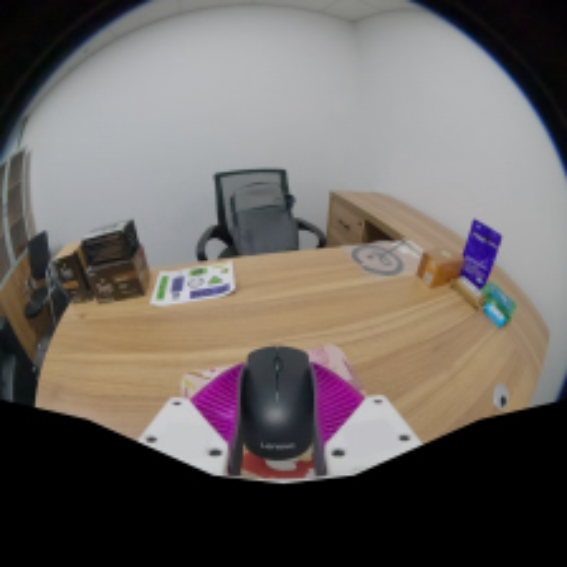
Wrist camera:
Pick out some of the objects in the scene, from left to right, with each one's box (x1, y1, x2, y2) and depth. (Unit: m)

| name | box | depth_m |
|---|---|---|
| brown box | [86, 246, 149, 304] | 0.396 |
| sticker sheet | [149, 261, 235, 306] | 0.490 |
| black office chair | [195, 170, 327, 261] | 1.093 |
| wooden drawer cabinet | [327, 195, 395, 248] | 1.209 |
| brown box | [418, 248, 463, 289] | 0.461 |

